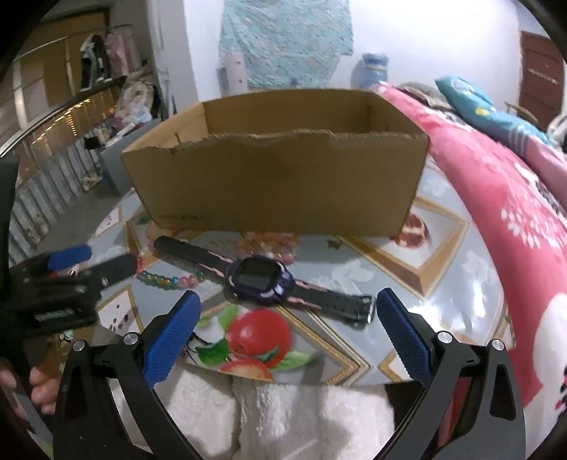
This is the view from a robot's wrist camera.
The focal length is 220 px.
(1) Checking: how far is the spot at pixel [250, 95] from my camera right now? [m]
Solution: 0.325 meters
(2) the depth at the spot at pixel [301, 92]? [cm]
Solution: 31.2 centimeters
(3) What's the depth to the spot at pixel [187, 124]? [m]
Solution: 0.295 meters
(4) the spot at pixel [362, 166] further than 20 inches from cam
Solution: No
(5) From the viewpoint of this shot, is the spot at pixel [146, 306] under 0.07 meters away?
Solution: No
